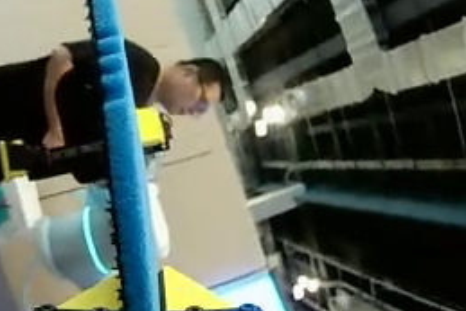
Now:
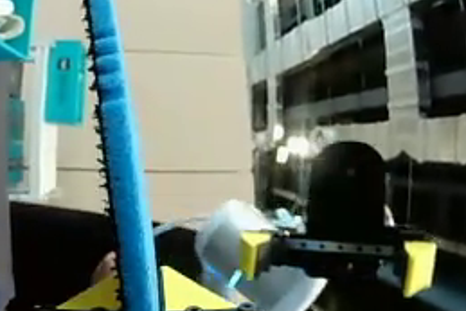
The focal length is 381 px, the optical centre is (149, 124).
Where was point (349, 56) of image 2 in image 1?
[298, 14]
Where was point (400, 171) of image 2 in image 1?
[379, 108]
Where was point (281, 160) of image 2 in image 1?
[261, 134]
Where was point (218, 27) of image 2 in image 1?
[157, 21]
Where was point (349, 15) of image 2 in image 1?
out of view
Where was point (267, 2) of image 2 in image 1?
out of view
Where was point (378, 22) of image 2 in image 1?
out of view
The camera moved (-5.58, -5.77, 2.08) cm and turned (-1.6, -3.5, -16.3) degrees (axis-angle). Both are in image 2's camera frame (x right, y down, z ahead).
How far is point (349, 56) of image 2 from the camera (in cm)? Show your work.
In image 1: (298, 14)
Lens distortion: too large to triangulate
Depth: about 633.2 cm
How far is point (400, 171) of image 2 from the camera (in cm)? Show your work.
In image 1: (379, 108)
Lens distortion: too large to triangulate
Depth: about 496.5 cm
